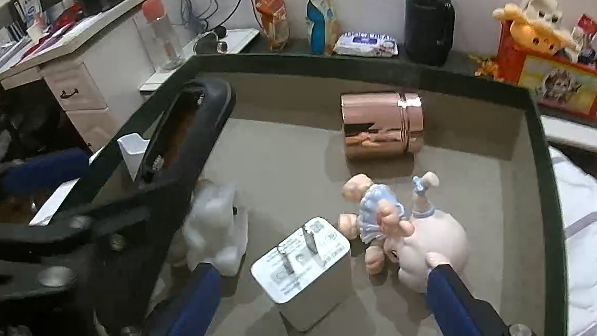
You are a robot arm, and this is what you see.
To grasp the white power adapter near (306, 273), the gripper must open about 0.039 meters.
